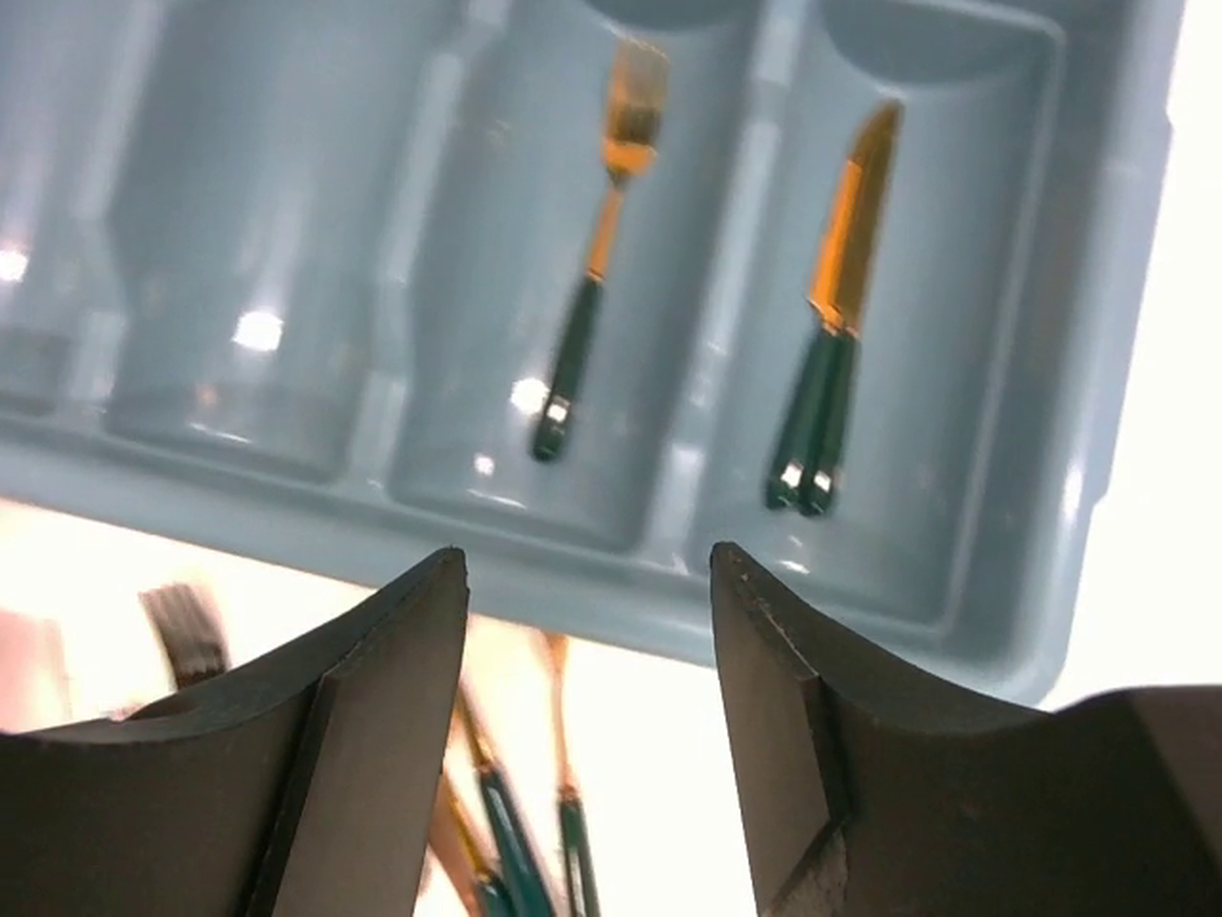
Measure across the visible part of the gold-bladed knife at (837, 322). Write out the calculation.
Physical size ≈ 19.4 cm
Edge pixels: (796, 509), (886, 102)
Apparent size = √((886 - 796)² + (509 - 102)²) = 417 px
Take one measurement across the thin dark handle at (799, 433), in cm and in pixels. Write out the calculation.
Physical size ≈ 8.0 cm
Edge pixels: (778, 506), (829, 334)
Apparent size = √((829 - 778)² + (506 - 334)²) = 179 px
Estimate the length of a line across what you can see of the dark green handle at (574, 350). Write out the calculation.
Physical size ≈ 8.6 cm
Edge pixels: (543, 462), (595, 280)
Apparent size = √((595 - 543)² + (462 - 280)²) = 189 px
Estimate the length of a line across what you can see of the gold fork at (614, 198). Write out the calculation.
Physical size ≈ 19.2 cm
Edge pixels: (560, 453), (647, 44)
Apparent size = √((647 - 560)² + (453 - 44)²) = 418 px
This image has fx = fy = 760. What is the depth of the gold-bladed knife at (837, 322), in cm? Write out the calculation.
Distance from the camera = focal length · physical size / apparent size = 760 · 19.4 / 417 = 35.4 cm
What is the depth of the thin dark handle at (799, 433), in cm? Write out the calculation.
Distance from the camera = focal length · physical size / apparent size = 760 · 8.0 / 179 = 34.0 cm
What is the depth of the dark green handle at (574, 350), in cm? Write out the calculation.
Distance from the camera = focal length · physical size / apparent size = 760 · 8.6 / 189 = 34.6 cm
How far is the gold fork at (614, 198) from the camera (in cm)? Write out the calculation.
Distance from the camera = focal length · physical size / apparent size = 760 · 19.2 / 418 = 34.9 cm
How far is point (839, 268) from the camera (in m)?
0.341
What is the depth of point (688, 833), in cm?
33.2
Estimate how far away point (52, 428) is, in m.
0.286
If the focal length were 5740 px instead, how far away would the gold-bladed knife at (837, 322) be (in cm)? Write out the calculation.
Distance from the camera = focal length · physical size / apparent size = 5740 · 19.4 / 417 = 267.0 cm
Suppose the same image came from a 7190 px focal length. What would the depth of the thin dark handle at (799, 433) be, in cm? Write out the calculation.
Distance from the camera = focal length · physical size / apparent size = 7190 · 8.0 / 179 = 321.3 cm
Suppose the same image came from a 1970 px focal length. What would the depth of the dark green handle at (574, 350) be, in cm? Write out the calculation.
Distance from the camera = focal length · physical size / apparent size = 1970 · 8.6 / 189 = 89.6 cm
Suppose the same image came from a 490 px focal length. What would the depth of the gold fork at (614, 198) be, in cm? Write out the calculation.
Distance from the camera = focal length · physical size / apparent size = 490 · 19.2 / 418 = 22.5 cm
